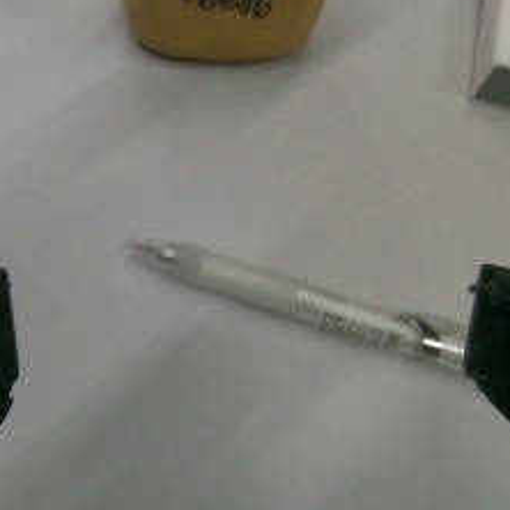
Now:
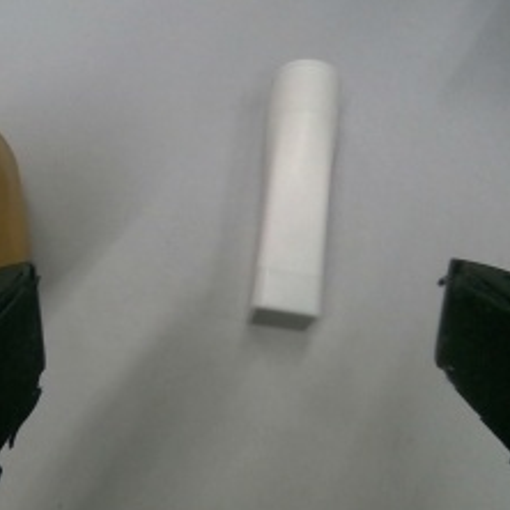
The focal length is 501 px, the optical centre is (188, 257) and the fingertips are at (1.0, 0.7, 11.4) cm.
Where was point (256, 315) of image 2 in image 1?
[487, 81]
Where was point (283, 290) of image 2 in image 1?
out of view
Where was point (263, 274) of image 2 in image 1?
[497, 47]
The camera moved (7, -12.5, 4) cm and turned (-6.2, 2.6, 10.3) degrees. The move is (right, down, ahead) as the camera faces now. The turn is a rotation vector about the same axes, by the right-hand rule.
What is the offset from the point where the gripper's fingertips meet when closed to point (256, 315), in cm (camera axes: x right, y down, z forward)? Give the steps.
Match in image 1: (487, 81)
Lens distortion: small
Corrected for the turn = (487, 81) rotated by (6.2, -2.6, -10.3) degrees = (430, -28)
Parallax in y = -28 - 315 = -343 px
Pixels from centre = -28 - 257 = -285 px
Depth = (focal length × move down - pixels from centre × move ahead) / parallax = (501 × (-12.5) - (-285) × 4) / (-343) = (-6262.5 - (-1140)) / (-343) = -5122.5 / (-343) = 14.9 cm
Right of the camera = (x - centre x) × depth / focal length = (256 - 188) × 14.9 / 501 = 2.0 cm
Down from the camera = (y - centre y) × depth / focal length = (315 - 257) × 14.9 / 501 = 1.7 cm
Offset = (right, down, depth) - fingertips = (2.0, 1.7, 14.9) - (1.0, 0.7, 11.4) = (1.0, 1.0, 3.5) cm
Would the fingertips close on that exact spot? no
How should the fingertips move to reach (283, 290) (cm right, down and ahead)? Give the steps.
Match in image 1: out of view, so can't triangulate
Depth by eye ≈ 14.1 cm
Right of the camera = (x - centre x) × depth / focal length = (283 - 188) × 14.1 / 501 = 2.7 cm
Down from the camera = (y - centre y) × depth / focal length = (290 - 257) × 14.1 / 501 = 0.9 cm
Offset = (right, down, depth) - fingertips = (2.7, 0.9, 14.1) - (1.0, 0.7, 11.4) = (1.7, 0.2, 2.7) cm
Would the fingertips close on that exact spot? no
